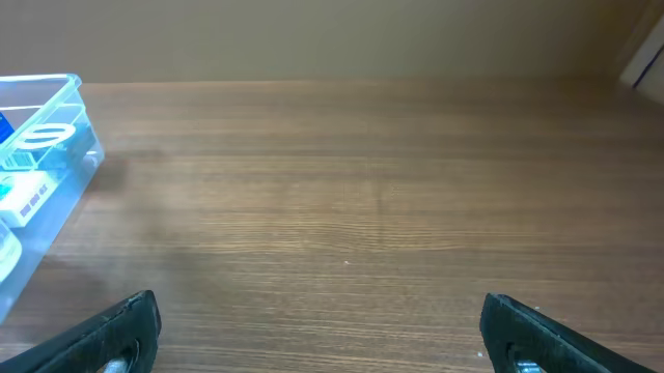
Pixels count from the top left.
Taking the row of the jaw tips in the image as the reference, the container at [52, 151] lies above it.
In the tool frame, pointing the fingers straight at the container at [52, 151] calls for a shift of 26 centimeters to the left and 3 centimeters down.
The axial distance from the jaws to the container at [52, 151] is 22 centimeters.
